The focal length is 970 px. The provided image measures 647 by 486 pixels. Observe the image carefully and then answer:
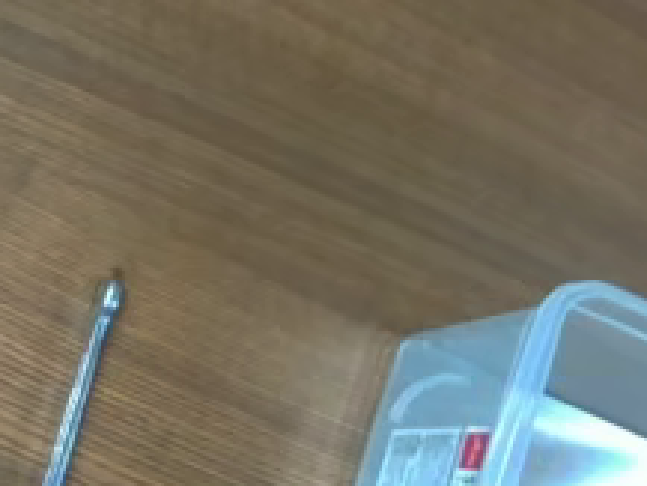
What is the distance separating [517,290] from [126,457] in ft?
0.607

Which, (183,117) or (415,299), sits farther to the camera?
(415,299)

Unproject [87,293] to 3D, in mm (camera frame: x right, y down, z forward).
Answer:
(-86, 19, 348)

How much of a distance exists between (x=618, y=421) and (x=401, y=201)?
0.132m

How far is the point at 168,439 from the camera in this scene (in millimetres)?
355

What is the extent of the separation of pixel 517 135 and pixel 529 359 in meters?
0.163

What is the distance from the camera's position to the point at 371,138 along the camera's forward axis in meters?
0.417

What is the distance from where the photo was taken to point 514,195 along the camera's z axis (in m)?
0.447

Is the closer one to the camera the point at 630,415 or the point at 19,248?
the point at 19,248

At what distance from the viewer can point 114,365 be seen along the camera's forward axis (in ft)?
1.145

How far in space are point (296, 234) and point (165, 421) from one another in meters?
0.092

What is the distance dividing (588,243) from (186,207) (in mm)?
188

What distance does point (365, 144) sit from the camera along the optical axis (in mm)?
415

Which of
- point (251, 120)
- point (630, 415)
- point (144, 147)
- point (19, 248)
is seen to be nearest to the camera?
point (19, 248)

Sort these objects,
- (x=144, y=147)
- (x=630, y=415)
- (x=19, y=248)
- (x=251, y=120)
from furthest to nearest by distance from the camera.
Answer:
(x=630, y=415), (x=251, y=120), (x=144, y=147), (x=19, y=248)

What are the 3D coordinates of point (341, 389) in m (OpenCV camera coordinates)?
(0.005, 0.057, 0.392)

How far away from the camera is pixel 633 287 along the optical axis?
46.9cm

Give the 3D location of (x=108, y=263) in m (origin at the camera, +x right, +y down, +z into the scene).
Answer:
(-0.079, 0.008, 0.354)

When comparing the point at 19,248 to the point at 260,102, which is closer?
the point at 19,248

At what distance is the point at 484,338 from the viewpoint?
341mm

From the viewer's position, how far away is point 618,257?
46.8 cm

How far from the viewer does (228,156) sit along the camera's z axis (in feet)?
1.262

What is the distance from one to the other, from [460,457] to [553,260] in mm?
150
